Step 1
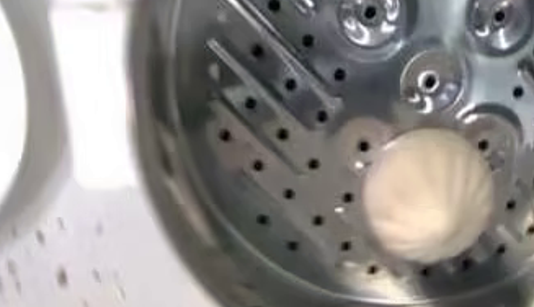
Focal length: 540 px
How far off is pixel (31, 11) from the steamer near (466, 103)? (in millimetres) 322 mm
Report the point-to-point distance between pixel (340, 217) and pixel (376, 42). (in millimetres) 105 mm
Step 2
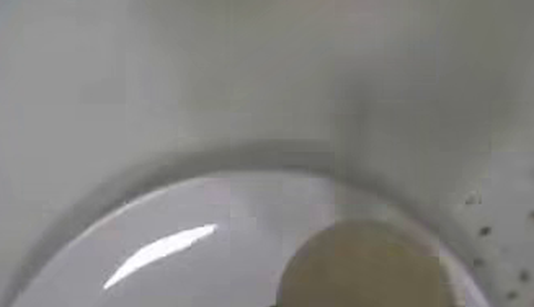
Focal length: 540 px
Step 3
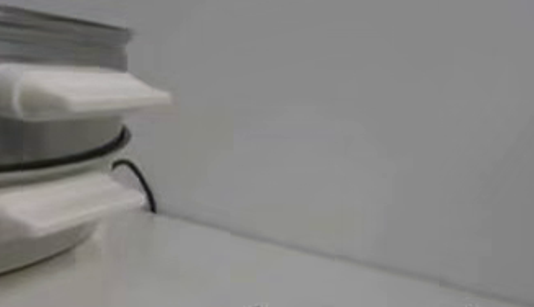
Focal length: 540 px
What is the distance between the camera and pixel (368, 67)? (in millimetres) 576 mm
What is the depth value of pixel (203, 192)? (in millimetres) 667 mm
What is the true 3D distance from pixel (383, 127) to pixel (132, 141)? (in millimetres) 308 mm
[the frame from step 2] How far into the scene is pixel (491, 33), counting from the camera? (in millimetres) 367 mm
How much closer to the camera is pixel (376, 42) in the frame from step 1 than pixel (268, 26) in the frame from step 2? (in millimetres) 71 mm
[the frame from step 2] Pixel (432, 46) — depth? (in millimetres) 365 mm
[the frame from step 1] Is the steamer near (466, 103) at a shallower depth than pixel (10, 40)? yes
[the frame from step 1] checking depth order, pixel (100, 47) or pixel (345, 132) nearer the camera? pixel (100, 47)
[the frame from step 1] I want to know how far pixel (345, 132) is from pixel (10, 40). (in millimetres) 253 mm
